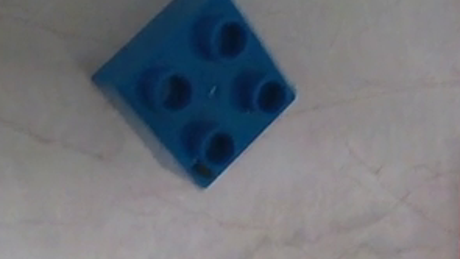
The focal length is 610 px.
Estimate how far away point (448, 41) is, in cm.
17.7
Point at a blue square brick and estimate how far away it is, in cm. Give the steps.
Pixel: (195, 86)
Edges: (146, 23), (258, 135)
Size in pixels = sqrt((258 - 146)**2 + (135 - 23)**2) = 158 px
Real size ~ 3.5 cm
Depth = focal length * real size / size in pixels = 610 * 3.5 / 158 = 13.5 cm
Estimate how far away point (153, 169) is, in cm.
15.2
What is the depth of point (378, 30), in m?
0.167
